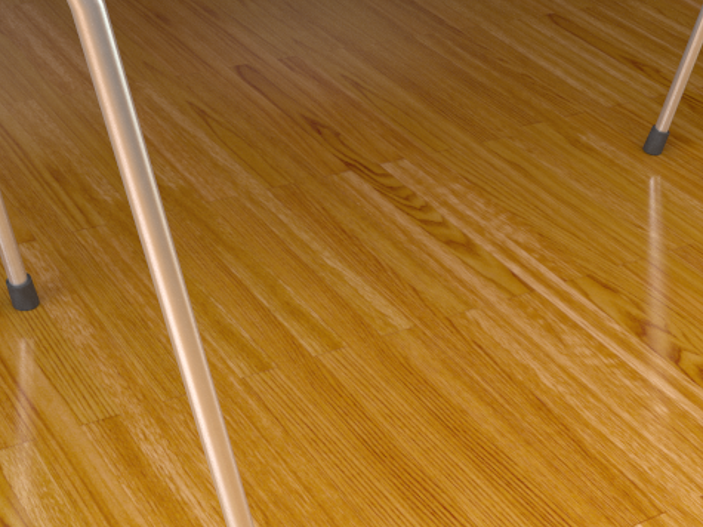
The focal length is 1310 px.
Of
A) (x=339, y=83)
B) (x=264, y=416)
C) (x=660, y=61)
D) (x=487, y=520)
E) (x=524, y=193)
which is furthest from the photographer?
(x=660, y=61)

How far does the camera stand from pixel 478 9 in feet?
4.77

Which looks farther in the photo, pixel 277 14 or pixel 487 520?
pixel 277 14

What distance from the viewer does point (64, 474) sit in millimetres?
764

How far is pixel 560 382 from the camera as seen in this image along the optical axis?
857mm

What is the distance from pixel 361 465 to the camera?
778mm

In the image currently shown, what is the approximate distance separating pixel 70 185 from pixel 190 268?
6.2 inches

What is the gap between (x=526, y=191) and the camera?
1.09 meters

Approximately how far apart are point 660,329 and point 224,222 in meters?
0.34

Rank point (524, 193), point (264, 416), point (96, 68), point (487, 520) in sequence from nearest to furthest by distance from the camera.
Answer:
point (96, 68), point (487, 520), point (264, 416), point (524, 193)

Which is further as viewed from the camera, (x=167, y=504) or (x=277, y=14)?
(x=277, y=14)

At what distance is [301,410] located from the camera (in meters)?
0.82

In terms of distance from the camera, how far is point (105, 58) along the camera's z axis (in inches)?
19.3

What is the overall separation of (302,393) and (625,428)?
0.21 m

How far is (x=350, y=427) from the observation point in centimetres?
81

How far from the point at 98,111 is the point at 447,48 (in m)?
0.37

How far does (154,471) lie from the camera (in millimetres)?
768

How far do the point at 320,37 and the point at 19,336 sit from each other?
58 cm

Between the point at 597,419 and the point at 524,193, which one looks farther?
the point at 524,193

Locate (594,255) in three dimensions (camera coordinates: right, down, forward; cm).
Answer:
(19, -1, 100)

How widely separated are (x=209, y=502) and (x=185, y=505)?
0.04 ft

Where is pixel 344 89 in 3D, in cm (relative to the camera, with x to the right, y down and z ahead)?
(-1, -16, 125)

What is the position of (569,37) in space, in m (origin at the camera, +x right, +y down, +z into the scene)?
(0.23, -0.24, 1.40)
